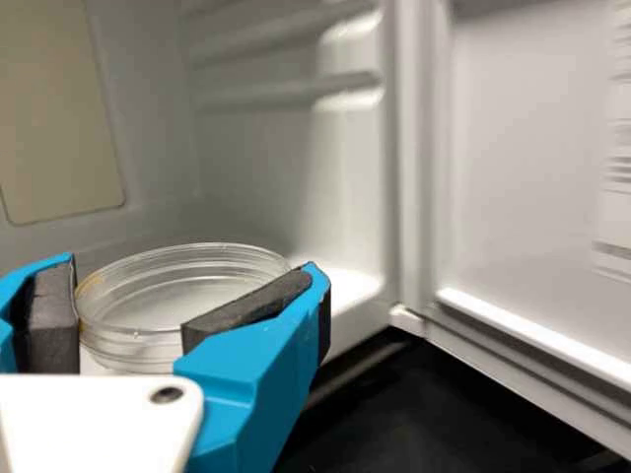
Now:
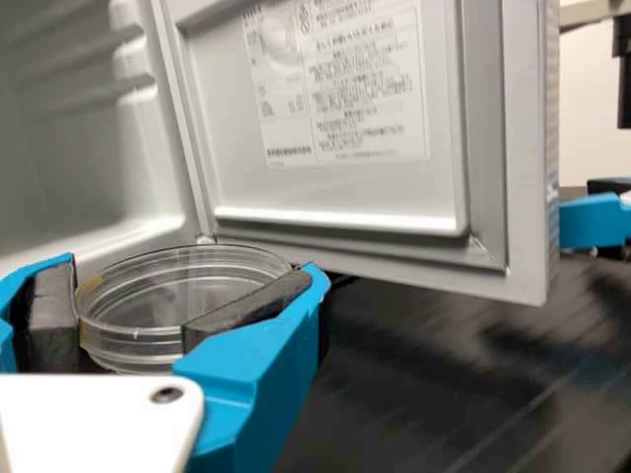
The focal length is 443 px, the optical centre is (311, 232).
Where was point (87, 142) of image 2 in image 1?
[263, 149]
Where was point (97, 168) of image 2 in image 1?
[270, 185]
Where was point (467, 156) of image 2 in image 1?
out of view
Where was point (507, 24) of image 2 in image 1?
out of view
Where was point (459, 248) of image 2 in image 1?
out of view
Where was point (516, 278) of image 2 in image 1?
out of view
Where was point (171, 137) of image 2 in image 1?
[387, 169]
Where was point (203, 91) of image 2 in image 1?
[467, 110]
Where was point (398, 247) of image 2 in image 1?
out of view
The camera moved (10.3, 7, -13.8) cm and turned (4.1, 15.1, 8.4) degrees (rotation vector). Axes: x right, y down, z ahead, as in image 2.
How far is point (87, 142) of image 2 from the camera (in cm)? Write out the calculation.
Match in image 1: (263, 149)
Lens distortion: small
Without the rotation = (263, 149) rotated by (-4.1, -15.1, -8.4) degrees = (130, 194)
Parallax in y = 194 - 142 = 52 px
Pixels from centre = 194 - 232 = -38 px
Depth = (focal length * move down - pixels from centre * move ahead) / parallax = (443 * 7 - (-38) * (-13.8)) / 52 = (3101 - 524.4) / 52 = 2576.6 / 52 = 49.5 cm
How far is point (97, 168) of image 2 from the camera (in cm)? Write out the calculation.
Match in image 1: (270, 185)
Lens distortion: small
Without the rotation = (270, 185) rotated by (-4.1, -15.1, -8.4) degrees = (143, 231)
Parallax in y = 231 - 168 = 63 px
Pixels from centre = 231 - 232 = -1 px
Depth = (focal length * move down - pixels from centre * move ahead) / parallax = (443 * 7 - (-1) * (-13.8)) / 63 = (3101 - 13.8) / 63 = 3087.2 / 63 = 49.0 cm
